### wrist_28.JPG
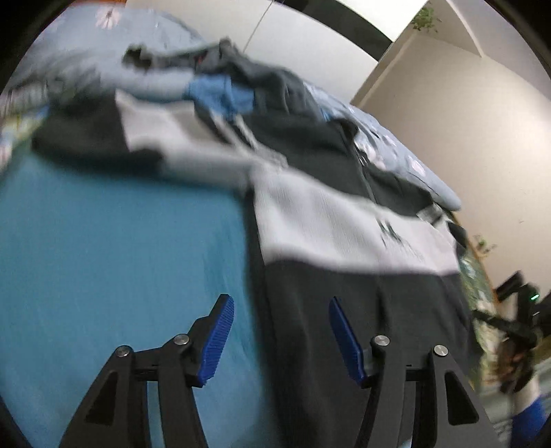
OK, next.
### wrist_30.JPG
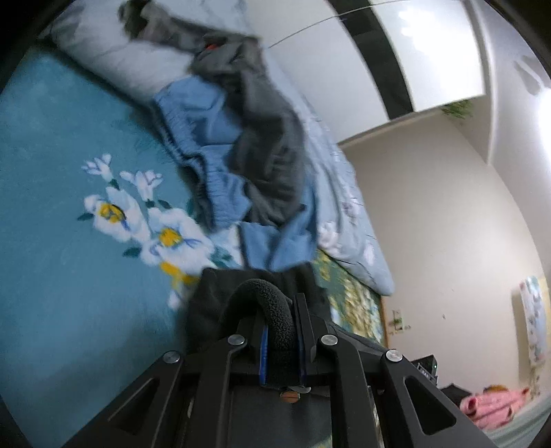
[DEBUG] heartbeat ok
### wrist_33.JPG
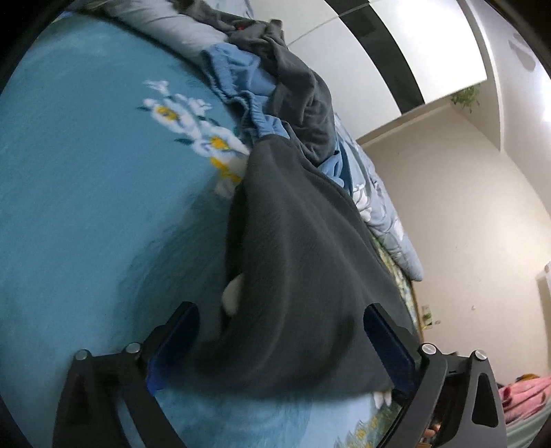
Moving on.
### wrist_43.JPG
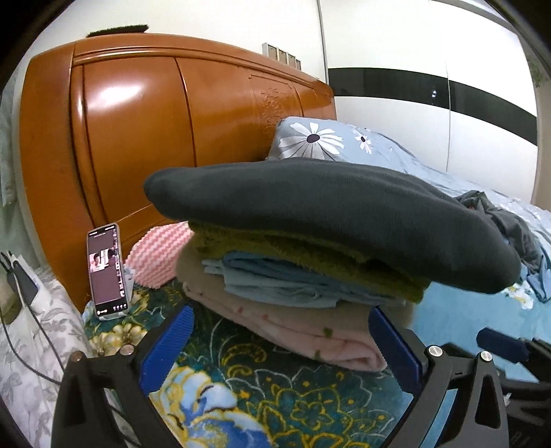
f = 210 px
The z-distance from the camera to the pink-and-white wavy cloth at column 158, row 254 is 41.2 cm.
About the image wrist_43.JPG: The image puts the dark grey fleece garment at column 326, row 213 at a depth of 14.6 cm.
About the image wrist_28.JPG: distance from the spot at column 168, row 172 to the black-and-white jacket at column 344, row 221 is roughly 20.4 cm
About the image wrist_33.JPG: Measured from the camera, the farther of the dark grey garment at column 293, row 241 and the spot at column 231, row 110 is the spot at column 231, row 110.
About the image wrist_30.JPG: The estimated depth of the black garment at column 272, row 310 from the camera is 9.2 cm.
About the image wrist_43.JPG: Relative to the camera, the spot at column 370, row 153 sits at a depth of 55.2 cm.
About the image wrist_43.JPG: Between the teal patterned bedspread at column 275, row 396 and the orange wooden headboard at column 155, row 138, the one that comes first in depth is the teal patterned bedspread.
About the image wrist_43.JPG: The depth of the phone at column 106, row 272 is 28.1 cm.
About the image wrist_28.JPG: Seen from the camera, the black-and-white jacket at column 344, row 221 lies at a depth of 24.0 cm.
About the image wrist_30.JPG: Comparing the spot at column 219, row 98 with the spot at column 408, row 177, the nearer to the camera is the spot at column 219, row 98.
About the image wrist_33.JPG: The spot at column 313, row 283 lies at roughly 10.9 cm from the camera.
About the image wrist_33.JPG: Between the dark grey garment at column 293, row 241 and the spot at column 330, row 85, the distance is 161.8 cm.
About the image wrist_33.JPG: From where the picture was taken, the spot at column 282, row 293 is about 8.9 cm away.
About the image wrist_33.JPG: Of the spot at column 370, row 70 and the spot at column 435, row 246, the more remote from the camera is the spot at column 435, row 246.
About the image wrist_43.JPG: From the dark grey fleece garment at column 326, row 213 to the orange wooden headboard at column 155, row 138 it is 44.2 cm.
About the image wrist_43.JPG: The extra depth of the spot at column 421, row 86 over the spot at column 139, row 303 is 70.3 cm.
